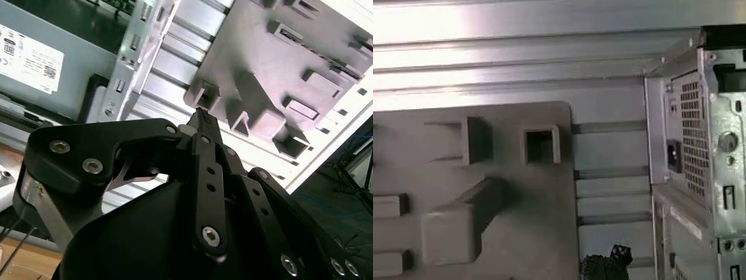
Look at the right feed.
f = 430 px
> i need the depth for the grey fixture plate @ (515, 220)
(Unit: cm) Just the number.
37.1
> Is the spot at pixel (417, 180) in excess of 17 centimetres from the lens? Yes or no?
Yes.
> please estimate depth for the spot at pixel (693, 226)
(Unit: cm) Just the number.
24.1
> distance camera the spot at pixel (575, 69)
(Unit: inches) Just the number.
14.6
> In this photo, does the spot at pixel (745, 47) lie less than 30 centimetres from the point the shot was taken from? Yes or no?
Yes.
